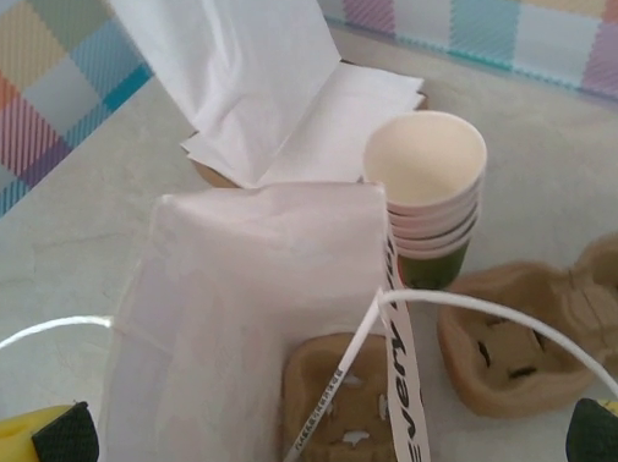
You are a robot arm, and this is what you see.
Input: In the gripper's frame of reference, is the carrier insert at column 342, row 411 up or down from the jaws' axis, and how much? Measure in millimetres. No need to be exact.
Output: Down: 245 millimetres.
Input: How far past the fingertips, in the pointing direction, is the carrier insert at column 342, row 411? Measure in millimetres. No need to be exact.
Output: ~249 millimetres.
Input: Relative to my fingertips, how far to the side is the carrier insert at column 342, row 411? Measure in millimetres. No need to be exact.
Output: Right: 14 millimetres.
